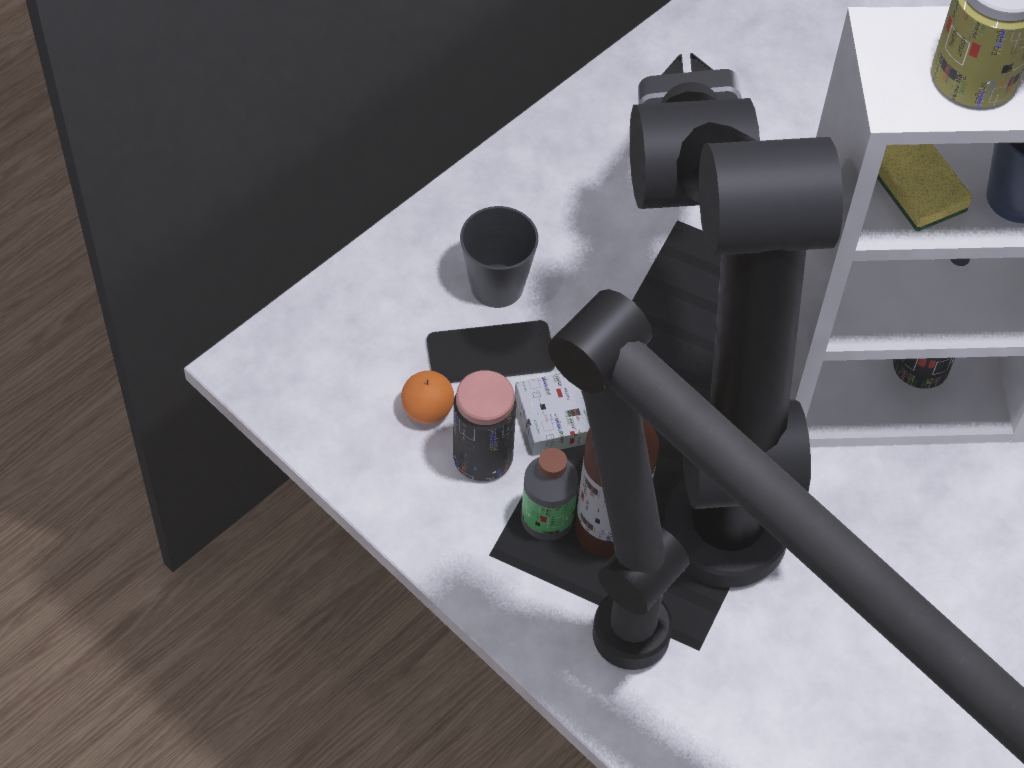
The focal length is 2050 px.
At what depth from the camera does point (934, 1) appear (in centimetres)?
271.7

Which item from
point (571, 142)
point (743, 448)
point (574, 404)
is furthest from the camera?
point (571, 142)

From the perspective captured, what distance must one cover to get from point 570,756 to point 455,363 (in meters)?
0.743

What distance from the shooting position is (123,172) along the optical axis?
226.1 centimetres

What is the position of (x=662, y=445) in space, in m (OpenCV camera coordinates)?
(0.172, 0.070, 2.340)

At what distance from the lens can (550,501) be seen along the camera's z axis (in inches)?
86.43

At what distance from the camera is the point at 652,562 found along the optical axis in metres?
2.035

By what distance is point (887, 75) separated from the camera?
74.83 inches

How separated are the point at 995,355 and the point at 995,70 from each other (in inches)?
17.72

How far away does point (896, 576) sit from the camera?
5.832 feet

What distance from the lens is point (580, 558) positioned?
7.414 ft

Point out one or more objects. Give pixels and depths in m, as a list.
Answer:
- phone (491, 350): 2.393 m
- sponge (922, 184): 2.034 m

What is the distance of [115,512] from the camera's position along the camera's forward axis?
9.999 ft

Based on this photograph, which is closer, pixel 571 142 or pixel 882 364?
pixel 882 364

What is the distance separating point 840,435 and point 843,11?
26.16 inches

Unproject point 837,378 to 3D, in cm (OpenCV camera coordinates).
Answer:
(37.6, -0.6, 237.4)

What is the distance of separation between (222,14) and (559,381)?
0.555m

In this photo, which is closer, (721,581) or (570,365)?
(570,365)
